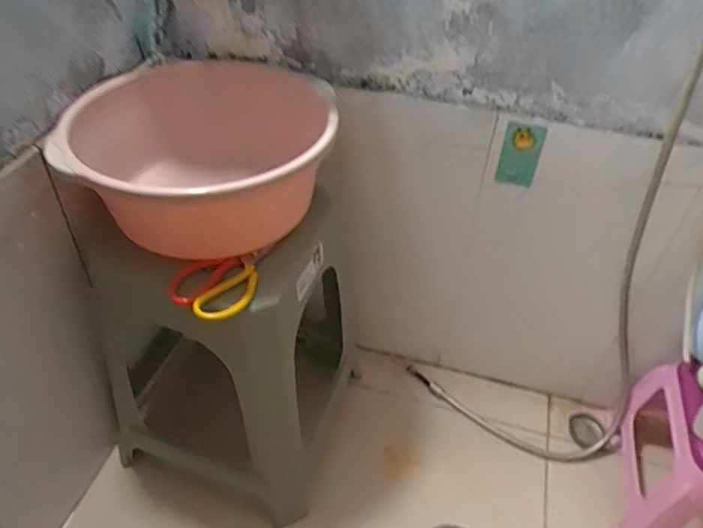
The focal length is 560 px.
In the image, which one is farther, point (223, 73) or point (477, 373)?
point (477, 373)

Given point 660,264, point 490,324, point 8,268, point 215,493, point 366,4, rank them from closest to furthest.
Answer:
point 8,268, point 366,4, point 660,264, point 215,493, point 490,324

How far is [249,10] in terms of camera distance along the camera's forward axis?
0.879 metres

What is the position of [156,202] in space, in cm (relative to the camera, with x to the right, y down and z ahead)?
(-23.7, -7.5, 68.5)

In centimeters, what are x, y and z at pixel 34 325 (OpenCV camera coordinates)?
(-46.4, 9.0, 82.3)

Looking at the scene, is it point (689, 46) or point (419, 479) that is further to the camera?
point (419, 479)

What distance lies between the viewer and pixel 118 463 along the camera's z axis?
105.4 centimetres

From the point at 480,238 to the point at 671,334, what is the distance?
0.370 m

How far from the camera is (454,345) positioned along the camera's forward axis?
1.211 m

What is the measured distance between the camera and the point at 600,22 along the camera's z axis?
72.9cm

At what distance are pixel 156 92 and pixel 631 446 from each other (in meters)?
1.084

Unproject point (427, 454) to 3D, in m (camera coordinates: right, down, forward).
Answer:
(0.151, 0.376, 1.115)

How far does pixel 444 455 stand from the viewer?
112.2 centimetres

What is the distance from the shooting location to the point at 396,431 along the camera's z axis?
113.0 centimetres

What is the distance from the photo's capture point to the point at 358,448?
1.078m

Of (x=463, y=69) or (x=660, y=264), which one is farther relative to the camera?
(x=660, y=264)

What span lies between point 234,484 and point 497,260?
63.8 cm

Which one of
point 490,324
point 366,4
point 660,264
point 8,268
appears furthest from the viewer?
point 490,324

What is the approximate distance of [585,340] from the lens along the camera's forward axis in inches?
44.76

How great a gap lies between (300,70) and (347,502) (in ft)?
2.466

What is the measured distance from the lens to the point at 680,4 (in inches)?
27.44

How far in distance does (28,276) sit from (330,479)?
61.6 cm

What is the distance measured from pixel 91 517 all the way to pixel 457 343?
774 mm
